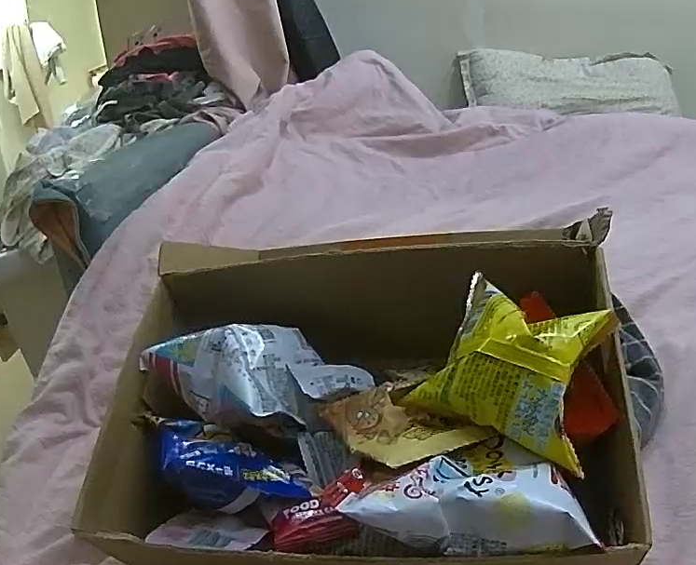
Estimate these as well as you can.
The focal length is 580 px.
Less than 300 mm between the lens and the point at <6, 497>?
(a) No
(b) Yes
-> (a) No
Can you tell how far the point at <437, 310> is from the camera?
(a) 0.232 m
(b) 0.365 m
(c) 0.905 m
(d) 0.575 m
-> (b) 0.365 m
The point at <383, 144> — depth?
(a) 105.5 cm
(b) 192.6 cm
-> (a) 105.5 cm
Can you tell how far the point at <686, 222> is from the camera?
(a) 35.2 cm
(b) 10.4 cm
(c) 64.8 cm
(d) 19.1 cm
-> (c) 64.8 cm
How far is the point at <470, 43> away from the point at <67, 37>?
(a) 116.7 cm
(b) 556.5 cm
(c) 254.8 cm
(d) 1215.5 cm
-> (c) 254.8 cm
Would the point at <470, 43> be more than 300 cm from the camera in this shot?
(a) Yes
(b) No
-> (b) No
